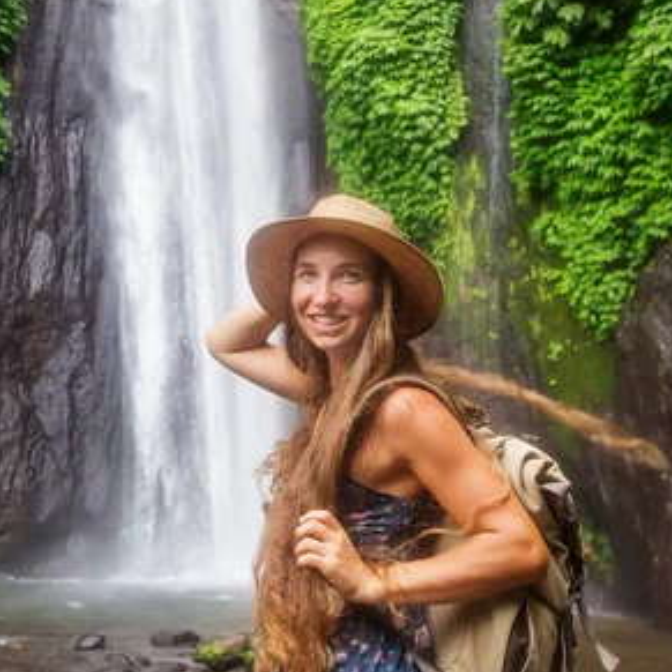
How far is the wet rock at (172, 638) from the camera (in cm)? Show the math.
Endpoints: (149, 639), (201, 639)
Physical size ≈ 33.2 cm
Apparent size = 201 − 149 = 52 px
Focal length ≈ 1090 px
Distance from the camera = focal length × physical size / apparent size = 1090 × 33.2 / 52 = 695.9 cm
